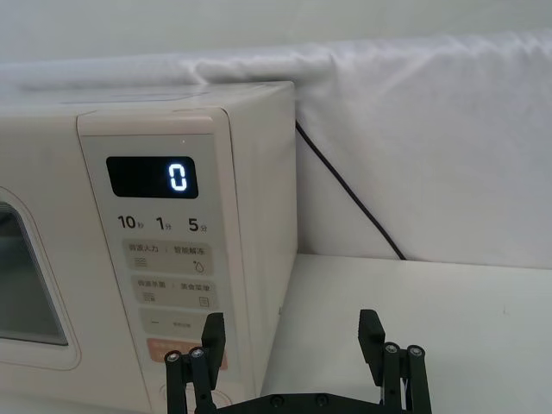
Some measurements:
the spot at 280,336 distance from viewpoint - 14.5in
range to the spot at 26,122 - 7.4in
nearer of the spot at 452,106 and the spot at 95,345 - The spot at 95,345
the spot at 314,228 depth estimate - 20.1in
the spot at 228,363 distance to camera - 9.1in
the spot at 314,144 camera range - 17.8in
